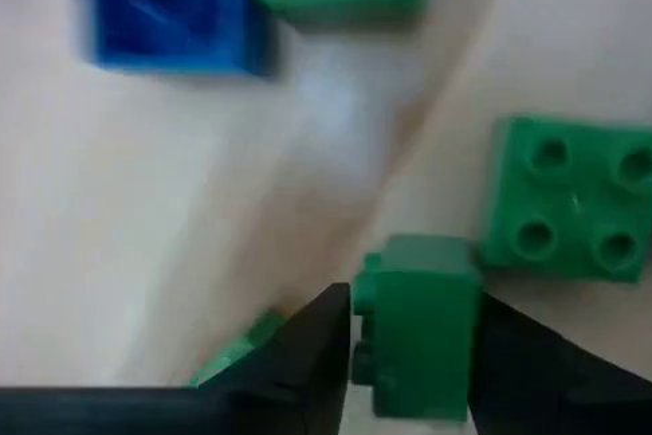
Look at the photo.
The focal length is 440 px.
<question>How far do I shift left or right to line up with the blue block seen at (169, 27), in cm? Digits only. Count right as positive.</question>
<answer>-5.0</answer>
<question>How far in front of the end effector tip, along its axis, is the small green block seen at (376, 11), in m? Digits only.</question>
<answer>0.007</answer>
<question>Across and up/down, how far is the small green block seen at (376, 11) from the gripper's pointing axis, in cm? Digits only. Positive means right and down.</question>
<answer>(-0.7, -6.7)</answer>
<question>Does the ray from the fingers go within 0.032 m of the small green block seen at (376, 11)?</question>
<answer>No.</answer>
